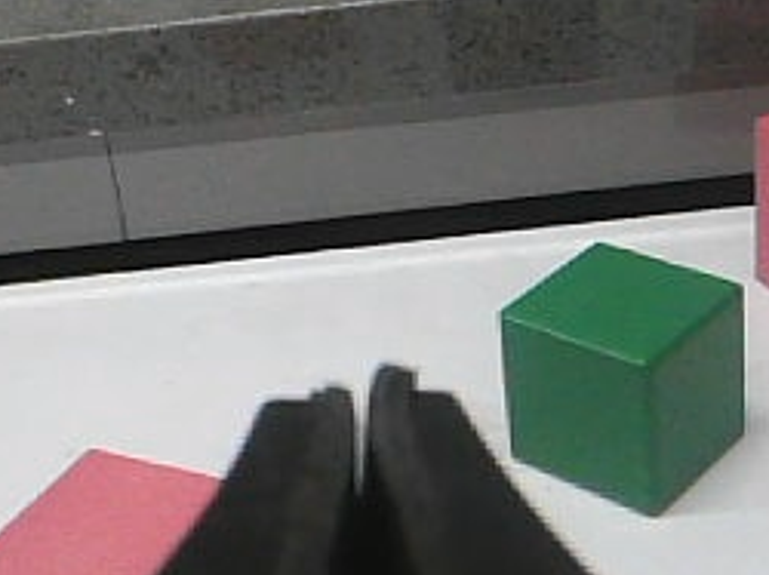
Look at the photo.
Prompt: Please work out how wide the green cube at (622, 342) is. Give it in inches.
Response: 2.6 in.

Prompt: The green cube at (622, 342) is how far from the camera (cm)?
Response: 39.4 cm.

